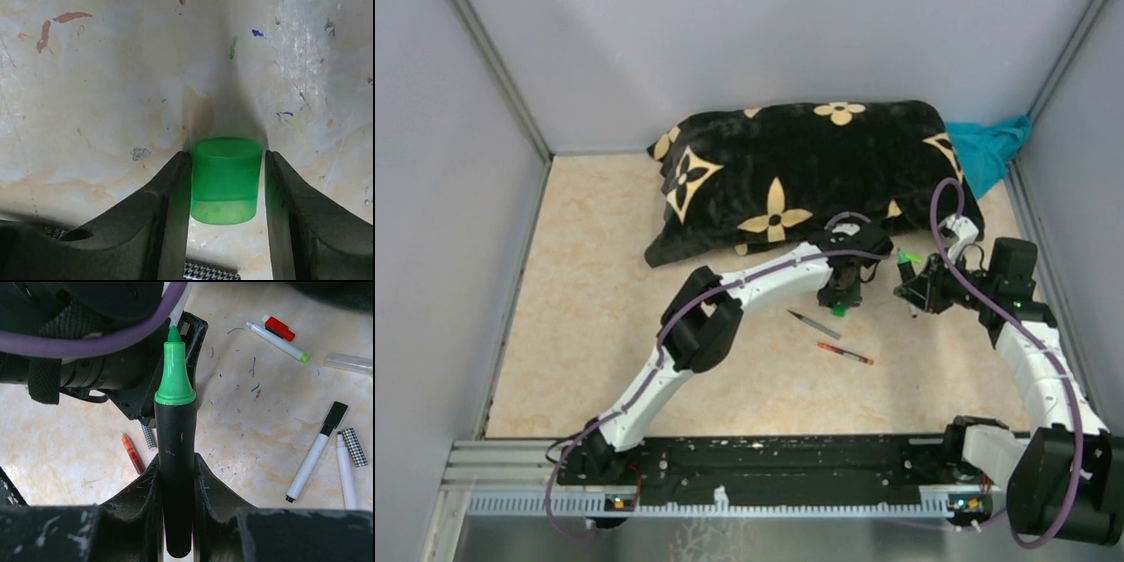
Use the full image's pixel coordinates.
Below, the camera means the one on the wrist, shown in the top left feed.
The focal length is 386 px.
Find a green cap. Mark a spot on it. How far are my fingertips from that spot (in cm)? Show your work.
Where the fingertips would meet: pixel (225, 158), depth ≈ 14.9 cm
Green cap: pixel (227, 184), depth ≈ 13.9 cm
Ahead = object depth − fingertip depth = 13.9 − 14.9 = -1.0 cm
Right of the fingertips ≈ 0.1 cm
Down from the fingertips ≈ 0.8 cm
Straight-line distance = √(ahead² + right² + down²) = √((-1.0)² + 0.1² + 0.8²) = 1.3 cm
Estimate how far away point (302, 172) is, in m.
0.161
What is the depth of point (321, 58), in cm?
13.9
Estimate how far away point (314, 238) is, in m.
0.067
